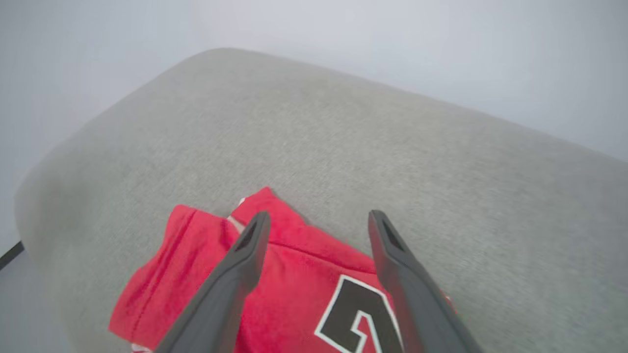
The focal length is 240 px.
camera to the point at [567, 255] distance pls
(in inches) Its depth is about 7.5 in.
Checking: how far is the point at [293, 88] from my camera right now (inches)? It's 14.6 in away.
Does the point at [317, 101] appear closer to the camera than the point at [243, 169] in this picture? No
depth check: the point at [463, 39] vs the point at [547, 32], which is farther My answer is the point at [463, 39].
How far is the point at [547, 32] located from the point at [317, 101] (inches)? I'd say 14.4 in.
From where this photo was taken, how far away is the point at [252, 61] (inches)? The depth is 17.6 in.
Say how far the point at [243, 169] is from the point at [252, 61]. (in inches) Looks like 10.6 in.
